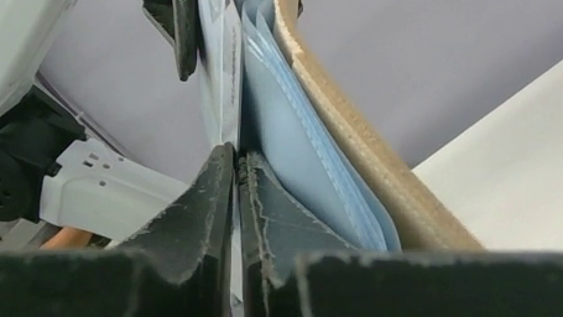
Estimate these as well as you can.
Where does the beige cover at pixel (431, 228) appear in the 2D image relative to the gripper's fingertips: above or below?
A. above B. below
B
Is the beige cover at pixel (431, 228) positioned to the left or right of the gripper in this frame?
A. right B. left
A
